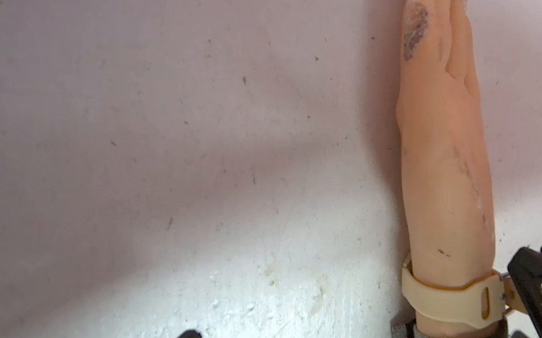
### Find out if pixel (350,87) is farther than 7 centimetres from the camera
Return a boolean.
true

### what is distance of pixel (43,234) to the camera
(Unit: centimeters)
11.7

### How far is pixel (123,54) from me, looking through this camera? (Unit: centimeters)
12.0

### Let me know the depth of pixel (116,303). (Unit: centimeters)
12.6

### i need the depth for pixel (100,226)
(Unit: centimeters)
12.2

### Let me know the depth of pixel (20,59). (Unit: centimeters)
11.2

